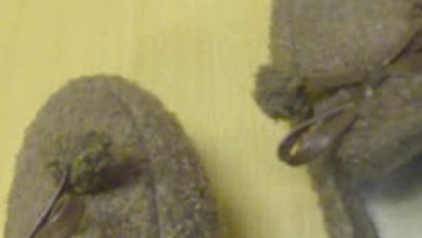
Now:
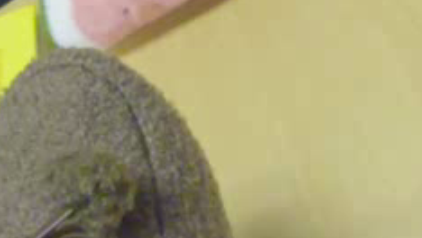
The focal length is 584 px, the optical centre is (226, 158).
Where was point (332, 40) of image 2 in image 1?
out of view
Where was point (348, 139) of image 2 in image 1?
out of view
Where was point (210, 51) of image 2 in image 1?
out of view
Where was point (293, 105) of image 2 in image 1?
out of view
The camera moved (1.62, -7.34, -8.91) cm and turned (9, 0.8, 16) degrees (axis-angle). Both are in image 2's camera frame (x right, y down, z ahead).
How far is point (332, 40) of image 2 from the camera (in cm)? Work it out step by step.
Match in image 1: out of view, so can't triangulate
Depth: about 41.6 cm
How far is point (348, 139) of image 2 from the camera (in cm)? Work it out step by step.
Match in image 1: out of view, so can't triangulate
Depth: about 36.8 cm
